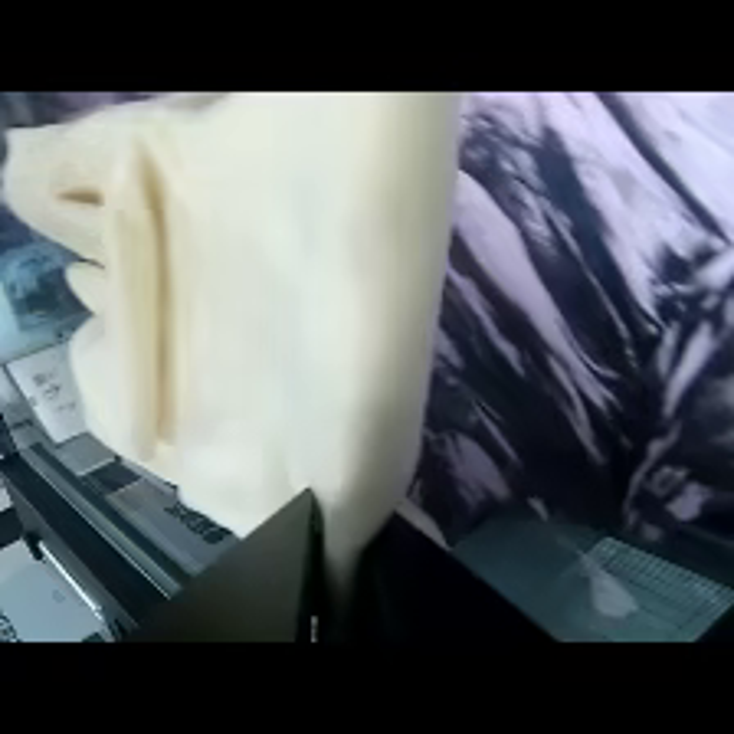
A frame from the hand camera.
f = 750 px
The distance from the camera to the spot at pixel (601, 198) is 164 mm.
The spot at pixel (643, 545) has a depth from the camera of 210 mm.
From the viewpoint of this photo, the spot at pixel (666, 555) is 205 mm away.
Between the spot at pixel (516, 378) and the spot at pixel (214, 588), the one closer to the camera is the spot at pixel (214, 588).
In camera coordinates, the spot at pixel (512, 460) has a depth of 235 mm.
The distance between the lens and the spot at pixel (552, 545) is 232 mm.
